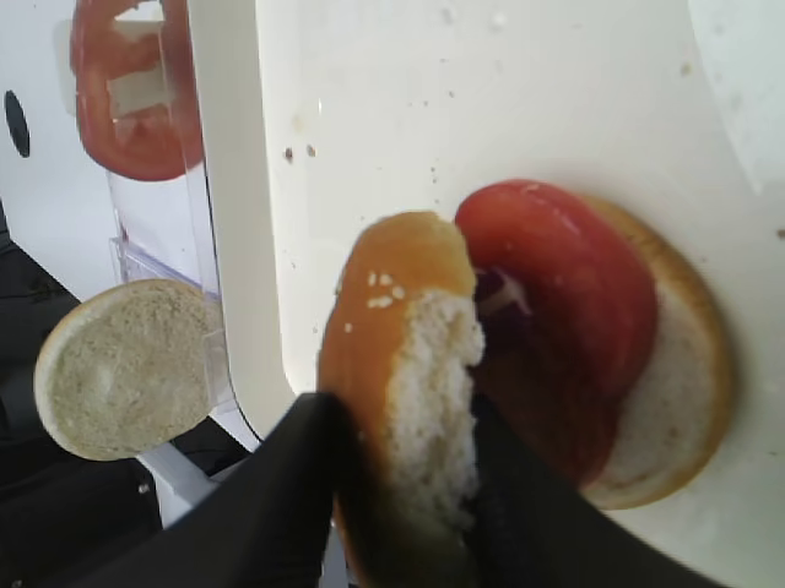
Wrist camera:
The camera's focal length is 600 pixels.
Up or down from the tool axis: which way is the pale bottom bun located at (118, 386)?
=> In the gripper's own frame, pointing straight at the pale bottom bun located at (118, 386) requires the gripper to move down.
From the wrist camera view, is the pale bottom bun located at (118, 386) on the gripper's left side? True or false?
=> true
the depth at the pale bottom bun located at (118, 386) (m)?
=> The pale bottom bun located at (118, 386) sits about 0.286 m away.
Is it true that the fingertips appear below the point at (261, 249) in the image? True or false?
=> True.
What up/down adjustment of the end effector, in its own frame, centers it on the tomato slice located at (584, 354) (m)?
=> Offset is 0.009 m up.
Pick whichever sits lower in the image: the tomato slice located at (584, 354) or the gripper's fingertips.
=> In the image, the gripper's fingertips appear lower than the tomato slice located at (584, 354).
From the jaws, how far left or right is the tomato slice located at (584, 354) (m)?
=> 0.042 m right, approximately.
